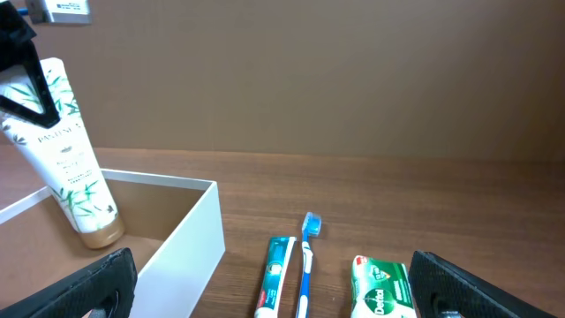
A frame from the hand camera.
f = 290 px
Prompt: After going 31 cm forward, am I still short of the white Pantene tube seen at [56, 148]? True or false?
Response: false

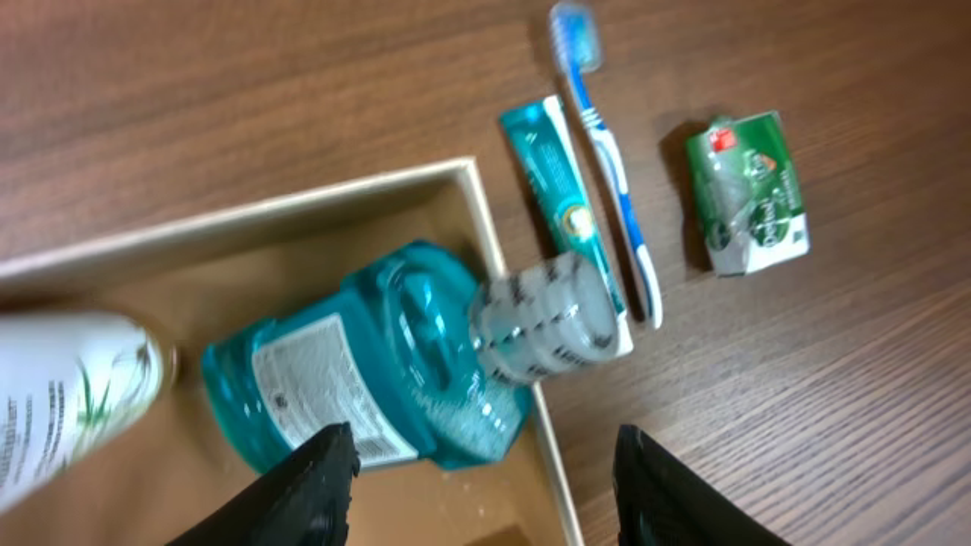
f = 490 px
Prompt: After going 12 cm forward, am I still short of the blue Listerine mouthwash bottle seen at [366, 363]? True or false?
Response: false

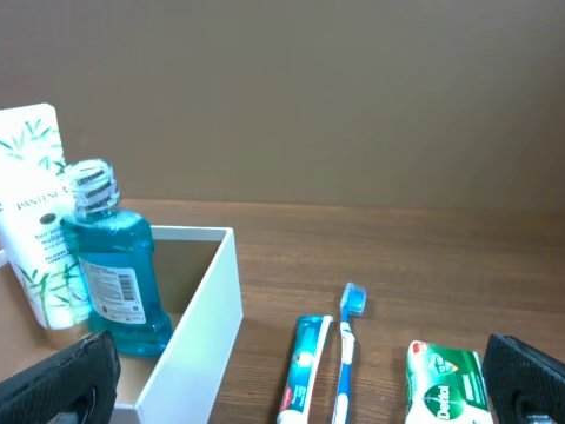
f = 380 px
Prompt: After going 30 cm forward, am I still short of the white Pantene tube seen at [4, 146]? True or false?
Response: false

